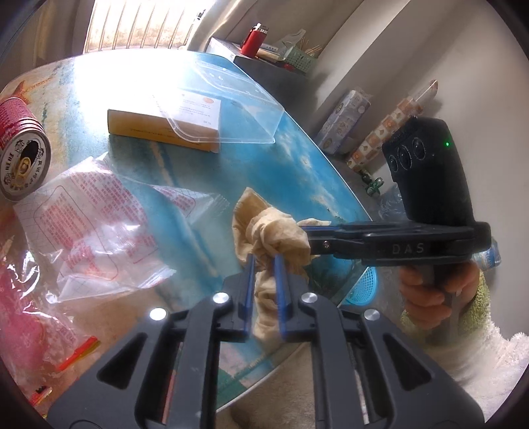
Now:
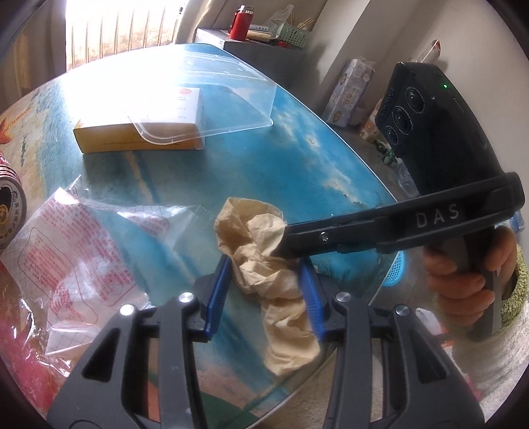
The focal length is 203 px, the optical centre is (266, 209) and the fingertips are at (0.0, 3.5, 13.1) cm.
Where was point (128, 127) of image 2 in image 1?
[161, 120]
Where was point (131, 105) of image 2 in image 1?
[163, 101]
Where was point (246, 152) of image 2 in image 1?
[252, 162]
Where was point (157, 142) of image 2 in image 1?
[187, 139]
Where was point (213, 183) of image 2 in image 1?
[224, 181]
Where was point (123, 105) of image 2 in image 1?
[153, 100]
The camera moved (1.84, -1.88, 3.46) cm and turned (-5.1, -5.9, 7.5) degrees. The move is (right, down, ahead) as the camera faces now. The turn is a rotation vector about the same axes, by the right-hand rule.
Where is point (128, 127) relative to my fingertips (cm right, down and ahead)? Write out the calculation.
In image 1: (161, 120)
Lens distortion: too large to triangulate
Depth by eye: about 12.6 cm
Right of the camera: about -11.2 cm
Down from the camera: about -6.7 cm
Offset = (right, down, depth) - fingertips = (-11.2, -6.7, 12.6) - (0.0, 3.5, 13.1) = (-11.2, -10.2, -0.5) cm
Is that point where the fingertips would close? no
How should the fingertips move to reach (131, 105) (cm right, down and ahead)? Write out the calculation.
In image 1: (163, 101)
Lens distortion: too large to triangulate
Depth by eye: about 13.5 cm
Right of the camera: about -12.2 cm
Down from the camera: about -9.5 cm
Offset = (right, down, depth) - fingertips = (-12.2, -9.5, 13.5) - (0.0, 3.5, 13.1) = (-12.2, -13.0, 0.4) cm
Is that point where the fingertips would close? no
